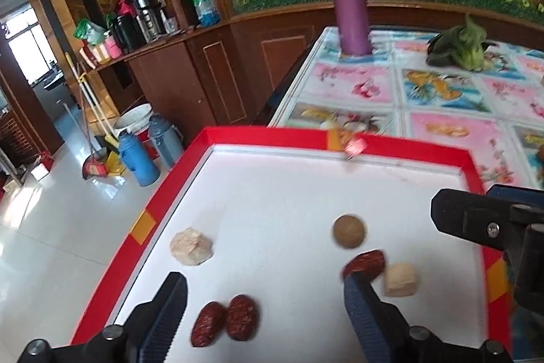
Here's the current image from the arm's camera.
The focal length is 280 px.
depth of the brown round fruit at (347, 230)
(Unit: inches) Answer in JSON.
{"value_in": 7}
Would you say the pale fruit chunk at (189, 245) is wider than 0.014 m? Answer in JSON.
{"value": true}
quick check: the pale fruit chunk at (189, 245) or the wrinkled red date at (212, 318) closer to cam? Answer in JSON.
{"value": "wrinkled red date"}
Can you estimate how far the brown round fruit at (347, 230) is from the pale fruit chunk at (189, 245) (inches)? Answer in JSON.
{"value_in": 4}
